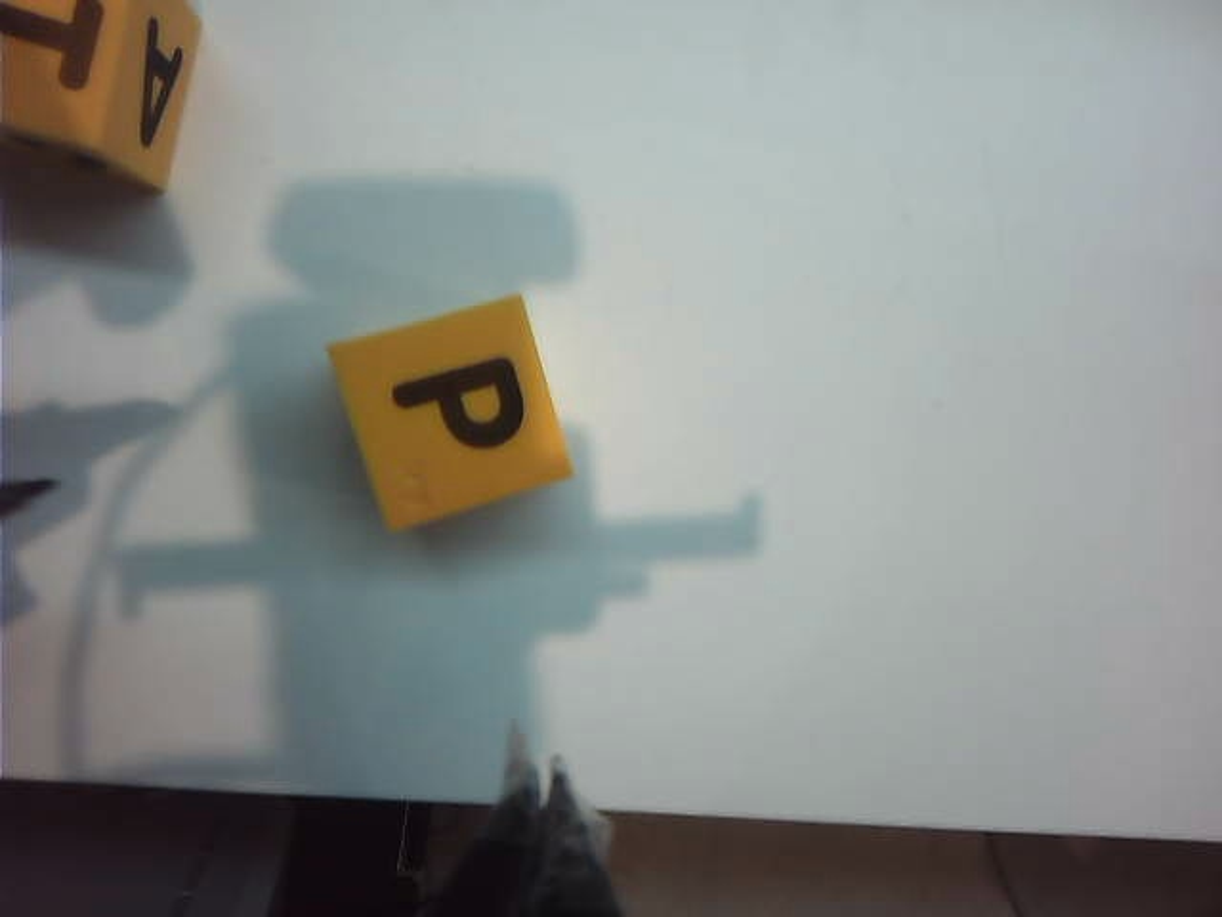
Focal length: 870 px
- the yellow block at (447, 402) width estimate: 4.9 centimetres
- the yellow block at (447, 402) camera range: 22.2 centimetres
